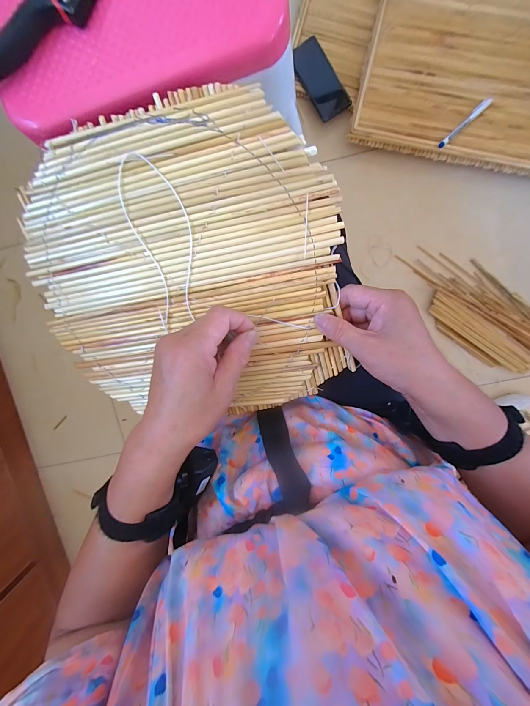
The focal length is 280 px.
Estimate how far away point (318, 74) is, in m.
0.594
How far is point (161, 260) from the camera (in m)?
0.264
